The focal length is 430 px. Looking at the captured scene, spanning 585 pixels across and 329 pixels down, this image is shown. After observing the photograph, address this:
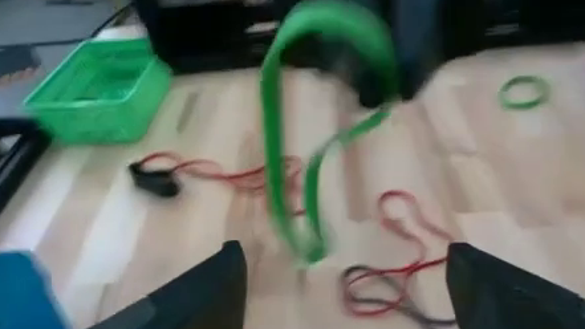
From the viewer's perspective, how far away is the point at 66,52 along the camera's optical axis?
286.0cm

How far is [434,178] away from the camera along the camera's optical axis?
0.375 m

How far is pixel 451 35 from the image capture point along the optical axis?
14.9 cm

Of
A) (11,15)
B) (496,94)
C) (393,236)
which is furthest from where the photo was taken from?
(11,15)

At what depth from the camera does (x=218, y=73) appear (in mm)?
564

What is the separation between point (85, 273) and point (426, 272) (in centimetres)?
26.0

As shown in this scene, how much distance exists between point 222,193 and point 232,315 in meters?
0.305

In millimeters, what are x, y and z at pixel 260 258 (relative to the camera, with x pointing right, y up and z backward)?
(-24, -72, -329)

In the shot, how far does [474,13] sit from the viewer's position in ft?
0.470

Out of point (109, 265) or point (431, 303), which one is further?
point (109, 265)

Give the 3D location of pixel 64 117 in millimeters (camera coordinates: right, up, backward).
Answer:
(-228, 47, -442)

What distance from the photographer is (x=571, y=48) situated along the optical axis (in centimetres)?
52.4

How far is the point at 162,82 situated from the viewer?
0.520m

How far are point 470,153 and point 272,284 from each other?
0.733ft

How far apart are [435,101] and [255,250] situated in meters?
0.264

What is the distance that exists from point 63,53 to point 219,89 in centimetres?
276.5

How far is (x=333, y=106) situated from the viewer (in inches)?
18.86

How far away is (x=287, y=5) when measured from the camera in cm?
14.7

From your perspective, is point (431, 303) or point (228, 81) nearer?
point (431, 303)

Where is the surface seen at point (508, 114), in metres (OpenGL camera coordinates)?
(0.223, 0.051, -0.435)

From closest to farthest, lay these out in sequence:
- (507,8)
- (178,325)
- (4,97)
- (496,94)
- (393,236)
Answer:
(178,325) → (393,236) → (496,94) → (507,8) → (4,97)

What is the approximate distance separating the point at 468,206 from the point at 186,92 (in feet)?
1.166

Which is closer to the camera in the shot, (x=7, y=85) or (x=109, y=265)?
(x=109, y=265)
